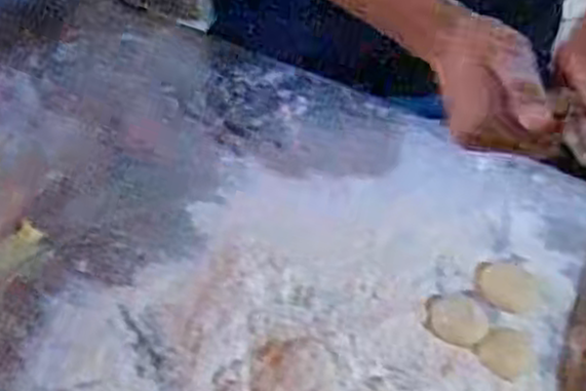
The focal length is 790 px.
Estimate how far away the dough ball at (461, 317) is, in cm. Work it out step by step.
Opposite edges: (425, 321), (488, 321)
Real size ≈ 4.9 cm
Size in pixels = 488 - 425 = 63 px
Depth = focal length * real size / size in pixels = 790 * 4.9 / 63 = 61.4 cm
